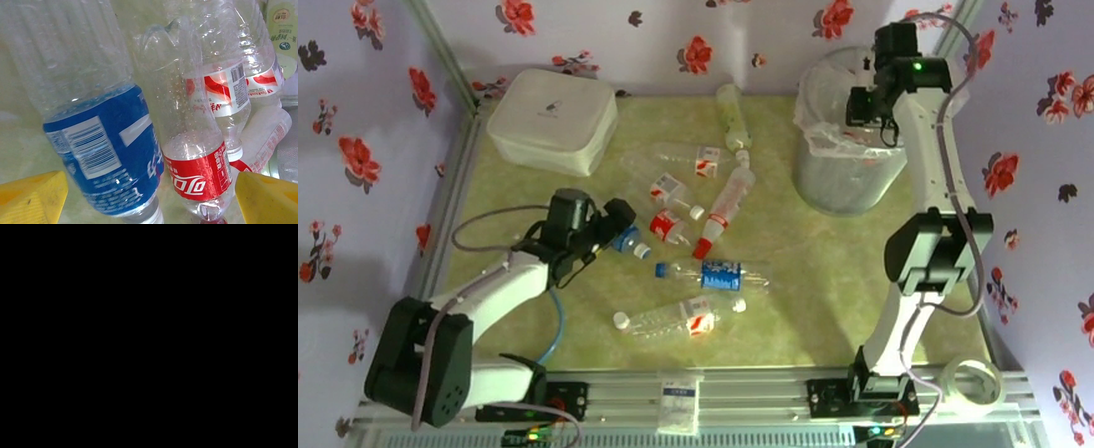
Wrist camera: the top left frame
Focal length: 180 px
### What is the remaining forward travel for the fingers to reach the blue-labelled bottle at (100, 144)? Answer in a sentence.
Moving straight along its axis, the tool tip reaches the level of the blue-labelled bottle at (100, 144) after 9 mm.

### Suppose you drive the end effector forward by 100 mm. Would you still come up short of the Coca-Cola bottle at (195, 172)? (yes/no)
No.

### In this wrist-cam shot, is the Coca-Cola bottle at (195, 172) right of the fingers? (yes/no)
Yes.

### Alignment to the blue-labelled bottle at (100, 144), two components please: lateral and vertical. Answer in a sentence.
You point straight at the blue-labelled bottle at (100, 144) after moving 28 mm left and 9 mm up.

